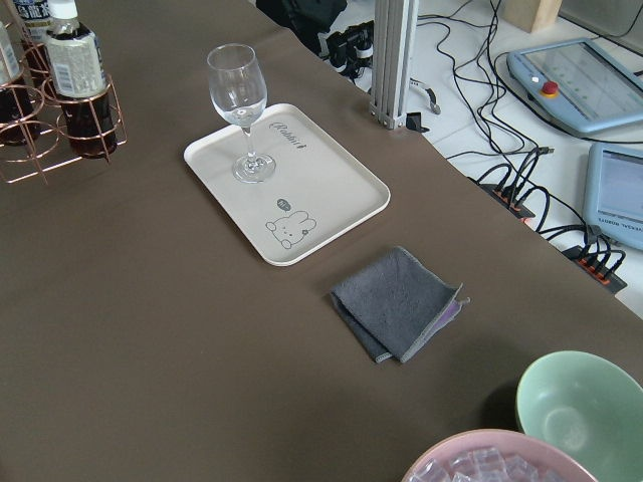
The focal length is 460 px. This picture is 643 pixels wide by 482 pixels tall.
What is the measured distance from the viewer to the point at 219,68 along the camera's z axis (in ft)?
1.923

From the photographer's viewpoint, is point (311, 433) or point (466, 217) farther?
point (466, 217)

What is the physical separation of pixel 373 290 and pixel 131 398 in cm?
31.4

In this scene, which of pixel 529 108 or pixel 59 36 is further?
pixel 529 108

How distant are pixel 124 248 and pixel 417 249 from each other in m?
0.418

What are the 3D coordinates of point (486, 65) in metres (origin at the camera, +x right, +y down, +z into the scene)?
(0.383, -0.406, 1.083)

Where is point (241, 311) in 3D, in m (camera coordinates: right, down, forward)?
(-0.104, 0.093, 0.597)

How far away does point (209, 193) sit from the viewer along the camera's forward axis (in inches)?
28.67

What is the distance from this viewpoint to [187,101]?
0.875m

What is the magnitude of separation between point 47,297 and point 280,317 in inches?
12.49

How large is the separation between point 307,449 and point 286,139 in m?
0.502

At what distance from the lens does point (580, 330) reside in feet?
1.848

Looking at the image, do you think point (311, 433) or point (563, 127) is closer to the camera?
point (311, 433)

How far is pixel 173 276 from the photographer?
63.4 cm

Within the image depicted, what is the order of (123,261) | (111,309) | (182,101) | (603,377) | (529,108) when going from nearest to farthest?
1. (603,377)
2. (111,309)
3. (123,261)
4. (182,101)
5. (529,108)

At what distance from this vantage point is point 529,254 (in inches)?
24.93

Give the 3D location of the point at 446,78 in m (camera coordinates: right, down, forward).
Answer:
(0.282, -0.367, 1.059)

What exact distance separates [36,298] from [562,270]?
702 millimetres

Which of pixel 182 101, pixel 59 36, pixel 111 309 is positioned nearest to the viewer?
pixel 59 36

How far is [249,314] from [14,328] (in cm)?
30.3

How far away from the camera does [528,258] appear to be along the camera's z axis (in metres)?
0.630

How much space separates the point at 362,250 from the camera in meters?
0.649

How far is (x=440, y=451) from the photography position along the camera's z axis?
404 millimetres
